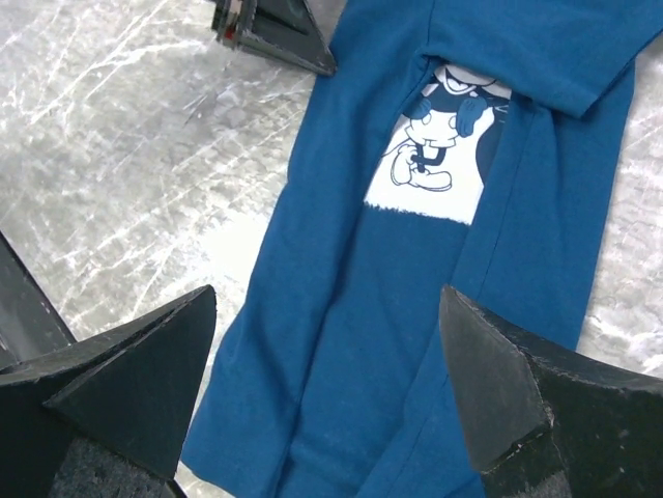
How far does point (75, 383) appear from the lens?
7.2 centimetres

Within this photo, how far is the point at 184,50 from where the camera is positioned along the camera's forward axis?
41.4 centimetres

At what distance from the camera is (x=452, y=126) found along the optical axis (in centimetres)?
31.1

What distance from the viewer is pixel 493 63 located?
0.963ft

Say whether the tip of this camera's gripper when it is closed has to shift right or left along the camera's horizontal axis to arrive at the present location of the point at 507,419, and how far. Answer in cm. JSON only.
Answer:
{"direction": "right", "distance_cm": 4.2}

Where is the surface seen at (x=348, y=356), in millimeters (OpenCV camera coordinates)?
(6, 82, 305)

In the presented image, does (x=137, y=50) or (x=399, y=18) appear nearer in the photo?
(x=399, y=18)

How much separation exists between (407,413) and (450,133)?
209 millimetres

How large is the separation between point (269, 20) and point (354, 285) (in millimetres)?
213

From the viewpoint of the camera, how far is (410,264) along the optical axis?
0.30m

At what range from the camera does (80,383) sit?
73mm

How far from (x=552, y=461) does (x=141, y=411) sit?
0.09 meters

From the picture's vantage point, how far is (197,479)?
342 mm

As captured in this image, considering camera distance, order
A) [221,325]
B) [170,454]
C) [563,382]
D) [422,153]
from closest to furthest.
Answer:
[563,382], [170,454], [422,153], [221,325]

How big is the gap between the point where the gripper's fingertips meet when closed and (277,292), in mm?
187

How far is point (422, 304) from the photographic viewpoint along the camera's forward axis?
0.956ft

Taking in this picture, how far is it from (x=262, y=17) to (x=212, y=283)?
221 millimetres

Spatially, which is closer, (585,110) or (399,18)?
(585,110)

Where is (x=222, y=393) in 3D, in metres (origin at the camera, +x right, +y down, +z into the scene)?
(-0.096, 0.119, 0.329)

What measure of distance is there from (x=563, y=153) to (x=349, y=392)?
22.8 cm

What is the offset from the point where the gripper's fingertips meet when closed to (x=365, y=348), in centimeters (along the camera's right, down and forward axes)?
(2.4, 5.6, 15.2)

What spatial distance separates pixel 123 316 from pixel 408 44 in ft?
1.17

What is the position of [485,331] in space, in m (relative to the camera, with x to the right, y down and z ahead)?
(0.036, 0.021, 0.101)

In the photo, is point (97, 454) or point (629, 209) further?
point (629, 209)

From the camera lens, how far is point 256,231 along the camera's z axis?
1.166 feet

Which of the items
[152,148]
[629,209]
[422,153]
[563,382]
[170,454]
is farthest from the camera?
[152,148]

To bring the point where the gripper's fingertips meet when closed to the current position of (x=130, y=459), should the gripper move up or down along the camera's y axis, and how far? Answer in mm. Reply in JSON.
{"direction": "down", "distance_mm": 29}
